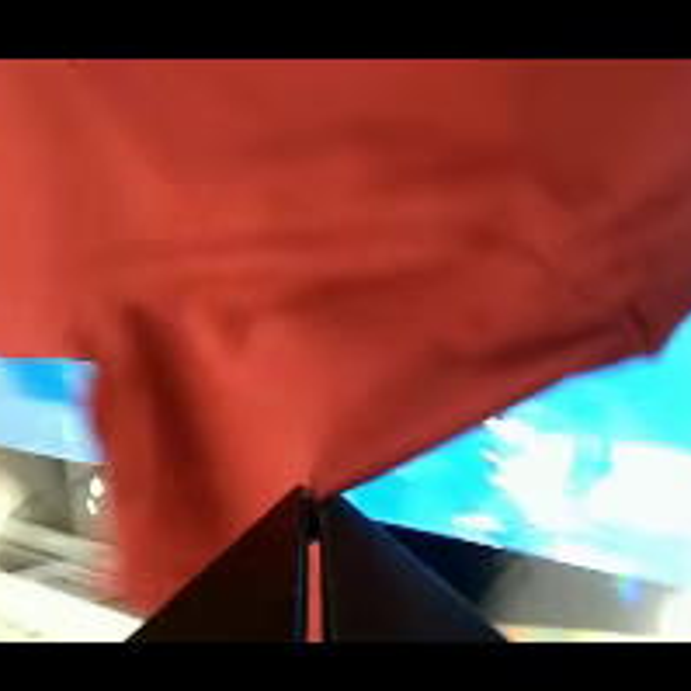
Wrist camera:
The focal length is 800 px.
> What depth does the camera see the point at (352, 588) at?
From where the picture was taken, the point at (352, 588) is about 11.1 centimeters away.
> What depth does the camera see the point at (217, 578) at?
From where the picture was taken, the point at (217, 578) is about 11.7 centimeters away.
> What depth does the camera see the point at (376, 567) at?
From where the picture was taken, the point at (376, 567) is about 11.7 centimeters away.
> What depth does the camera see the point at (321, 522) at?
From where the picture was taken, the point at (321, 522) is about 13.9 centimeters away.
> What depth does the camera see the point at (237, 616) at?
From where the picture was taken, the point at (237, 616) is about 10.5 centimeters away.
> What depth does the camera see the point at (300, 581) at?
From where the picture was taken, the point at (300, 581) is about 13.1 centimeters away.
